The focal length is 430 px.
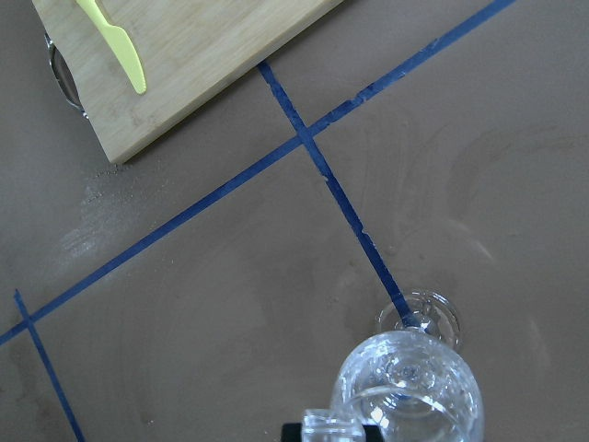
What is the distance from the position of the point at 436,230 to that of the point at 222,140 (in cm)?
21.9

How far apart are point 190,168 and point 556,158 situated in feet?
1.072

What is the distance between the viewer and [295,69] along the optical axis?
39.5 centimetres

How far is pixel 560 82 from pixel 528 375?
233 millimetres

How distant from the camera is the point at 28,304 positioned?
0.507 metres

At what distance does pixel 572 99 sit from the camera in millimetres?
326

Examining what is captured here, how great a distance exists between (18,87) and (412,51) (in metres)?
0.448

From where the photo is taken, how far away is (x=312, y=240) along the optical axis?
0.395 m

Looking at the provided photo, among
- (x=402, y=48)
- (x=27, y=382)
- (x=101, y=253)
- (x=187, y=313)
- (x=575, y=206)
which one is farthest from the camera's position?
(x=27, y=382)

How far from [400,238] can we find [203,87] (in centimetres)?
23.2

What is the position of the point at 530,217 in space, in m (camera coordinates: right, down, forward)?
(0.187, -0.001, 0.338)

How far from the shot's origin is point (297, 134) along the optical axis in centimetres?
39.6

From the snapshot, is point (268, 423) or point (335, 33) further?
point (268, 423)

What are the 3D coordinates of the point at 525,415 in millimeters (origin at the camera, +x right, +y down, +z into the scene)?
(187, 159, 344)

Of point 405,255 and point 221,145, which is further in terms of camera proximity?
point 221,145

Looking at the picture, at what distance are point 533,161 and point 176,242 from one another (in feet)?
1.102

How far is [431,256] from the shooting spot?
36.3cm

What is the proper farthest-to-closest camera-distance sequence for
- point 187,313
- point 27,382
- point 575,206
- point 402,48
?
1. point 27,382
2. point 187,313
3. point 402,48
4. point 575,206

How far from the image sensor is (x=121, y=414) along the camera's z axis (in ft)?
1.541

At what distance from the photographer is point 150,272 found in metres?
0.452

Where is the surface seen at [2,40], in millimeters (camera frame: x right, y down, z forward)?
(-352, -215, 507)

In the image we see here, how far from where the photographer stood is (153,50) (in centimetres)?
42.2

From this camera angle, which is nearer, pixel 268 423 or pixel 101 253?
pixel 268 423
